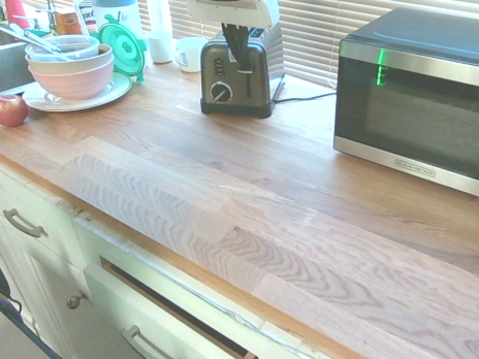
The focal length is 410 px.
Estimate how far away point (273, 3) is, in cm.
76.5
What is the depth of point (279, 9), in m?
0.789
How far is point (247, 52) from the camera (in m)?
0.881
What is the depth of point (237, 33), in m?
0.841
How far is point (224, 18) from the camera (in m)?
0.820
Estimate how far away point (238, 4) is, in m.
0.786
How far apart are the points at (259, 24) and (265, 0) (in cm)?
5.9
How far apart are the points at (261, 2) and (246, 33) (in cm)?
10.6
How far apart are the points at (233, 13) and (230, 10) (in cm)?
0.8
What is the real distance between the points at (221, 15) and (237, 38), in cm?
5.7
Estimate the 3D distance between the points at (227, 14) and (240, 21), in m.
0.028
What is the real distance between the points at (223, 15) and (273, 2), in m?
0.116
